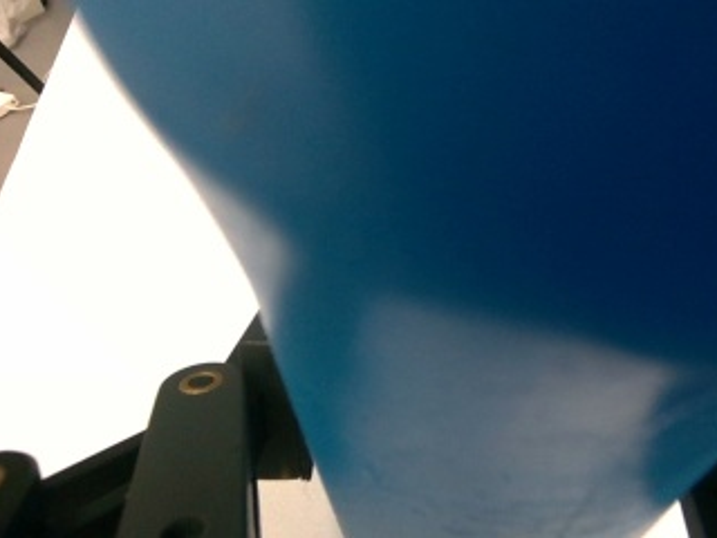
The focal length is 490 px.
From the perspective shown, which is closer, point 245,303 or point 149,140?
point 245,303

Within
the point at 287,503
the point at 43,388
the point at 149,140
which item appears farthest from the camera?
the point at 149,140

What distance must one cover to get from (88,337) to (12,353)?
28 mm

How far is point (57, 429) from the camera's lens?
17.5 centimetres

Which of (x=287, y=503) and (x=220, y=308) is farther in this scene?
(x=220, y=308)

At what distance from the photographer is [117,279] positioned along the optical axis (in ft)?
0.71

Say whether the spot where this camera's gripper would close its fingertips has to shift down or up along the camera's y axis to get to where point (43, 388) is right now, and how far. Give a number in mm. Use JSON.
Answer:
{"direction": "down", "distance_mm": 35}

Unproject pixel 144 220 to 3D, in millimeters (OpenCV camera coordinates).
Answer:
(-100, -23, 238)

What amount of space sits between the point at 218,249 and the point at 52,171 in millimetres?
115

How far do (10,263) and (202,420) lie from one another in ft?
0.67

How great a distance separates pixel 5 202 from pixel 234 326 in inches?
5.82

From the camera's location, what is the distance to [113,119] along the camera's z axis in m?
0.29

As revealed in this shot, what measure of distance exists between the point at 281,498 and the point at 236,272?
96mm

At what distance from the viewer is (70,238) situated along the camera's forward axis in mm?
233

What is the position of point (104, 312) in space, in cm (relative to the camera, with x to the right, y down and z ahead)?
(-10.2, 1.8, 20.5)

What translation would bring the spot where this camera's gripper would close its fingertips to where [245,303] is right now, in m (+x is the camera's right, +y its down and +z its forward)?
(-0.064, 0.006, 0.091)

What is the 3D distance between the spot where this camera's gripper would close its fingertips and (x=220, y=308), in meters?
0.12

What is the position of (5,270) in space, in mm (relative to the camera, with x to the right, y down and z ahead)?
(-154, 1, 224)

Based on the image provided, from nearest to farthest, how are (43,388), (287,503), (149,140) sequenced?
1. (287,503)
2. (43,388)
3. (149,140)

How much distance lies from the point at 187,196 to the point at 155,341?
83 millimetres

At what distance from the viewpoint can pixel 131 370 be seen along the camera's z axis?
0.612ft

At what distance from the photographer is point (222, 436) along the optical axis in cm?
6.8

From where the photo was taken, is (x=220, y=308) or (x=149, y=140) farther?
(x=149, y=140)

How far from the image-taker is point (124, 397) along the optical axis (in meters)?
0.18

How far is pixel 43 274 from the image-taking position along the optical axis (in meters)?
0.22

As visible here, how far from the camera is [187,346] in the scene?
192 mm
